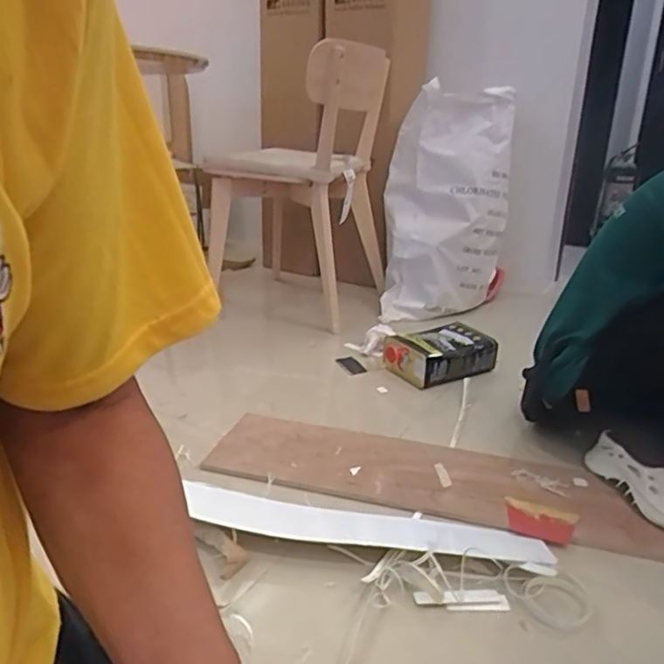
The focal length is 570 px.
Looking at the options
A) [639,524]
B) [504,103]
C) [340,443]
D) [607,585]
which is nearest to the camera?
[607,585]

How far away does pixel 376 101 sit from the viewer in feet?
5.801

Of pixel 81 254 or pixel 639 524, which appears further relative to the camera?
pixel 639 524

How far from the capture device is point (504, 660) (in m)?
0.723

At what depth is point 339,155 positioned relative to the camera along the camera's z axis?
5.984ft

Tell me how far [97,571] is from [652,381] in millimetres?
958

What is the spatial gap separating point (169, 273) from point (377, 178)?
167.8cm

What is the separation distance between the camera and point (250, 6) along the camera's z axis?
237.0 centimetres

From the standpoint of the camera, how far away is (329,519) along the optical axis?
97.0 centimetres

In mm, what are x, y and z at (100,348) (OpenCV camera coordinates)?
(-122, 9, 304)

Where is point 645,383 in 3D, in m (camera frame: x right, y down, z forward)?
(0.547, 0.091, 1.002)

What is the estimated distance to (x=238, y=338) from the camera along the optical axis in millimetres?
2014

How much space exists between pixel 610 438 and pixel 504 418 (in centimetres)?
36.1

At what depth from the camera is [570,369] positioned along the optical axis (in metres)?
1.036

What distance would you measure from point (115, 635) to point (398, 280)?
1620mm

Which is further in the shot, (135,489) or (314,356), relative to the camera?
(314,356)

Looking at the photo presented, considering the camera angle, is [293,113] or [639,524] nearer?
[639,524]

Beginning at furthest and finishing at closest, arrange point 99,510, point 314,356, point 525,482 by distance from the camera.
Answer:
1. point 314,356
2. point 525,482
3. point 99,510

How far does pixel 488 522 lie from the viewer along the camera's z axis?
936 mm

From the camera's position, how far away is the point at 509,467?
1061 millimetres

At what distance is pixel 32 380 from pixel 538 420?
108.3cm

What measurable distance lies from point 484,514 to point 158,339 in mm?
760

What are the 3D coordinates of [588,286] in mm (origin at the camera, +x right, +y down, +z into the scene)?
(457, -82, 1024)
